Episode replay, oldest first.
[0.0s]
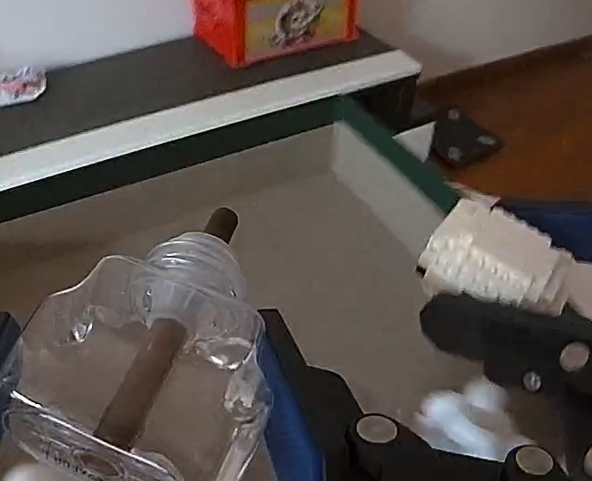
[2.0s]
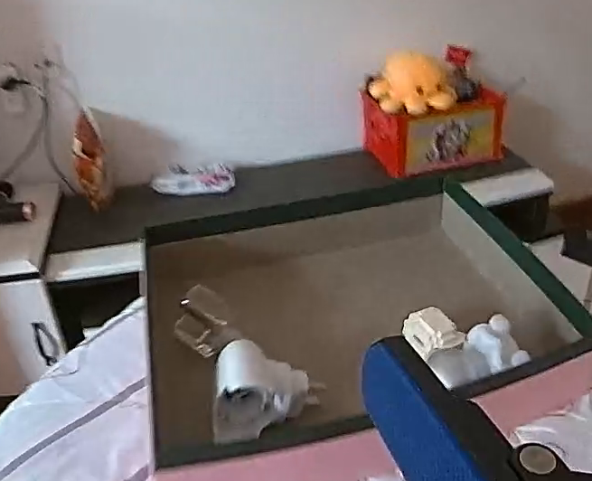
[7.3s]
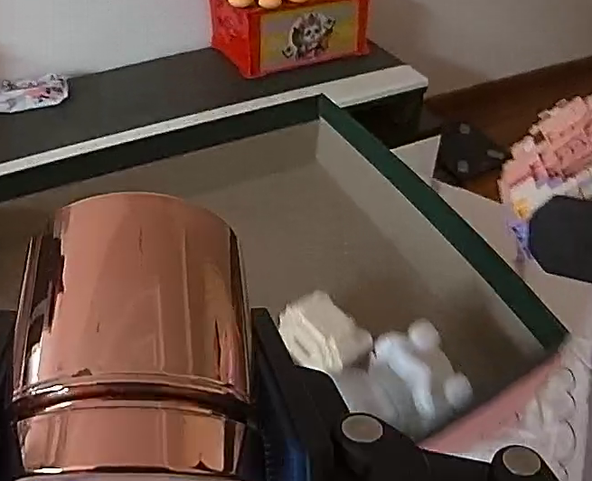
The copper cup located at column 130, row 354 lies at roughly 7.9 centimetres from the camera.
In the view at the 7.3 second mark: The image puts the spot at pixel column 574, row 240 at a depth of 11.9 centimetres.
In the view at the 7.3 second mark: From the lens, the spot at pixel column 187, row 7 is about 119.3 centimetres away.
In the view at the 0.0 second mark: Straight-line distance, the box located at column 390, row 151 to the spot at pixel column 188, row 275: 21.0 centimetres.
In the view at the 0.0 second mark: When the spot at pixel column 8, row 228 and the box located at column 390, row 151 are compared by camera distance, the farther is the box located at column 390, row 151.
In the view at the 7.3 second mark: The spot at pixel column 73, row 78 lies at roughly 113.5 centimetres from the camera.
